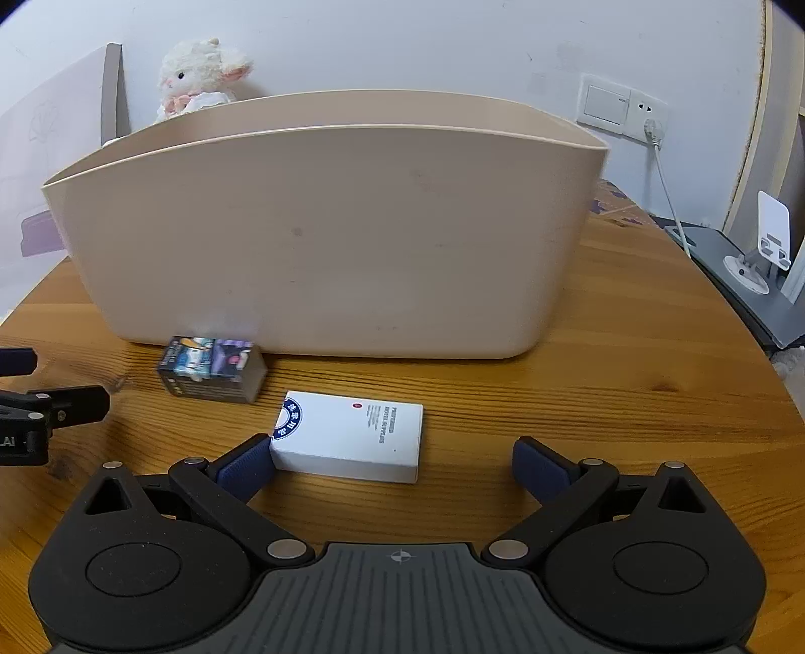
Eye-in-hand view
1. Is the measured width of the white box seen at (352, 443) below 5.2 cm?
yes
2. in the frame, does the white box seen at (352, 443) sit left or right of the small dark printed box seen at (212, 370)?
right
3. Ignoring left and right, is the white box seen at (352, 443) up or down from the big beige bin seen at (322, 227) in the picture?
down
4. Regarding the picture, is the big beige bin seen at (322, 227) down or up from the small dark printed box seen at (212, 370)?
up
